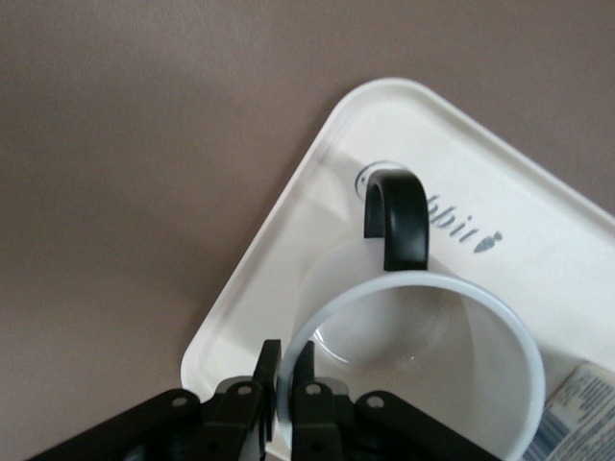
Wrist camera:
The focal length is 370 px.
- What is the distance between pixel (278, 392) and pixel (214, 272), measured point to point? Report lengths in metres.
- 0.100 m.
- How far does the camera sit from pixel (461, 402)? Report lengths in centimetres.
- 16.5 cm.
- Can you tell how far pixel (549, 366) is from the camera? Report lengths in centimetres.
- 22.2 cm.
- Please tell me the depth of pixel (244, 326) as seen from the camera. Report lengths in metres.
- 0.217 m.
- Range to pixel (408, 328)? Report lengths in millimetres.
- 205 mm.
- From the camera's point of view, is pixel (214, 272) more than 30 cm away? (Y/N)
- N.
